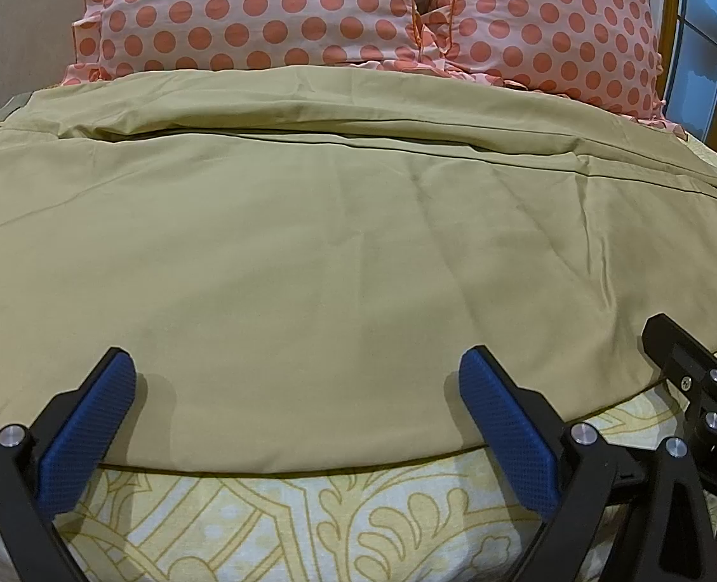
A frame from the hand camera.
| more distant: the spot at pixel (46, 200) or the spot at pixel (560, 131) | The spot at pixel (560, 131) |
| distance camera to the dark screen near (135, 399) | No dark screen in view |
| the spot at pixel (267, 85) depth | 0.293 m |
| Euclidean distance the yellow patterned sheet near (301, 530) to the spot at pixel (470, 500) | 0.044 m |
